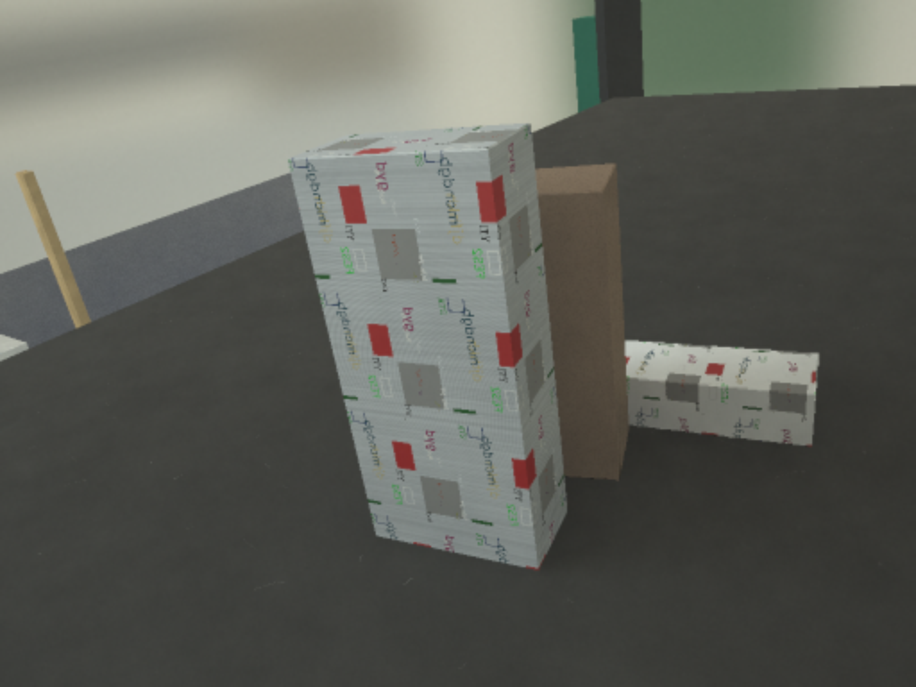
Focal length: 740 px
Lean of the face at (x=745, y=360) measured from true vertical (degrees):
90°
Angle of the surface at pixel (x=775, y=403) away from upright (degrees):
0°
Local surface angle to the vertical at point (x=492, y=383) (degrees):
0°
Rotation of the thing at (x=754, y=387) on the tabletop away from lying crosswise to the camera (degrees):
25°
